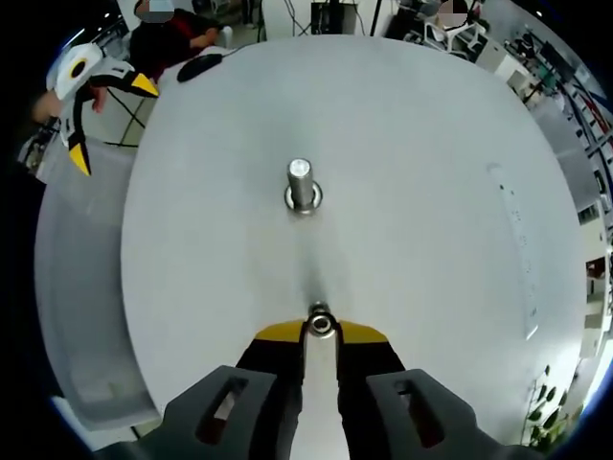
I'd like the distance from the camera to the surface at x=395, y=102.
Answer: 9.7 inches
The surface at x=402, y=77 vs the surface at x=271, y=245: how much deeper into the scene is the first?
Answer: 2.9 inches
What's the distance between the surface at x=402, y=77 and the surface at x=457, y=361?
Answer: 18.1 inches
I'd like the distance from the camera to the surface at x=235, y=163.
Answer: 8.6 inches
